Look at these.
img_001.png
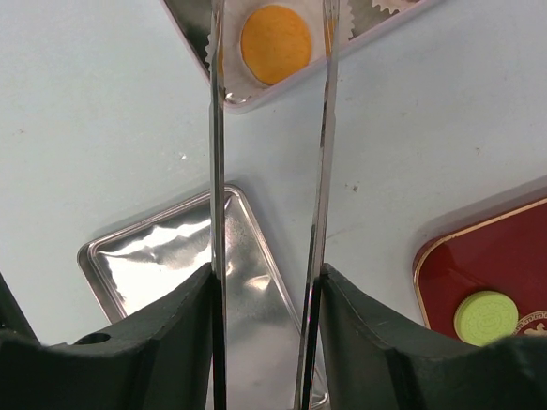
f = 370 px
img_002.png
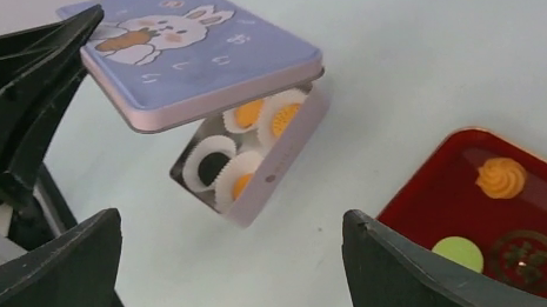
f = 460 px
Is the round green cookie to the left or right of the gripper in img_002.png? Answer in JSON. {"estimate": "right"}
